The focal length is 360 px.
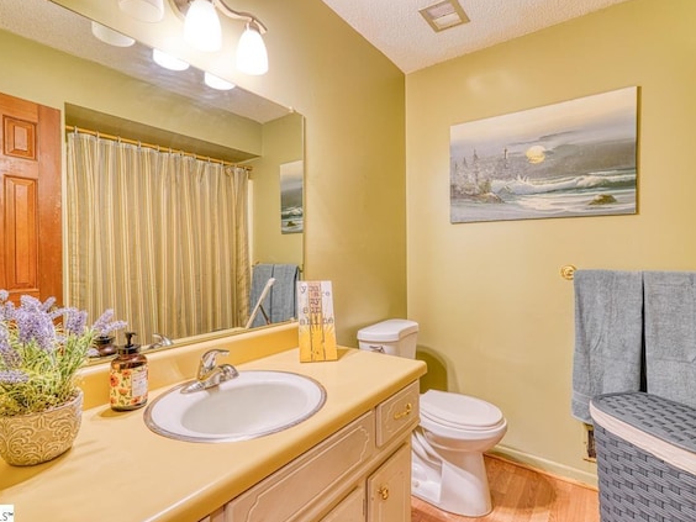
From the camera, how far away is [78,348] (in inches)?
29.4

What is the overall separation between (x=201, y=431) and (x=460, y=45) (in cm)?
220

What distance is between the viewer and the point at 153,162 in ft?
3.65

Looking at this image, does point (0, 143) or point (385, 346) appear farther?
point (385, 346)

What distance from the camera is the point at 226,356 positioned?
3.91 ft

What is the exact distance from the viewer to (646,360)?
1.58m

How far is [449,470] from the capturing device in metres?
1.67

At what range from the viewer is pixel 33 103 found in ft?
2.86

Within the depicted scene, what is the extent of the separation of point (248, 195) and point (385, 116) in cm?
114

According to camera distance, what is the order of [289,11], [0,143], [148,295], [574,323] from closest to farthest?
[0,143]
[148,295]
[289,11]
[574,323]

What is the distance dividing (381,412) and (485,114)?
1.74 meters

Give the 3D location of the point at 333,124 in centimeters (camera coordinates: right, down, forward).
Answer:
(-7, -66, 174)

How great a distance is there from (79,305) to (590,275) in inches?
79.3

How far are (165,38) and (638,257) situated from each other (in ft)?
6.84

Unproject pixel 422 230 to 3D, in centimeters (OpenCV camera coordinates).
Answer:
(47, -19, 227)

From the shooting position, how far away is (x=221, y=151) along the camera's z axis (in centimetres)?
130

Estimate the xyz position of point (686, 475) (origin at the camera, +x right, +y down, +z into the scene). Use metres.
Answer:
(1.07, 0.68, 1.14)

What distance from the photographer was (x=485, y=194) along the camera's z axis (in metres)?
2.02

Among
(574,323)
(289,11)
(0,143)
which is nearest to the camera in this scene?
(0,143)

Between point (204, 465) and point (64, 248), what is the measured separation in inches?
26.4

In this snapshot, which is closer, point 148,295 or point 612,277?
point 148,295

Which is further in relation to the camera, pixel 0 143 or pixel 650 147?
pixel 650 147

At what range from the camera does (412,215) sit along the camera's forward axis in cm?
231
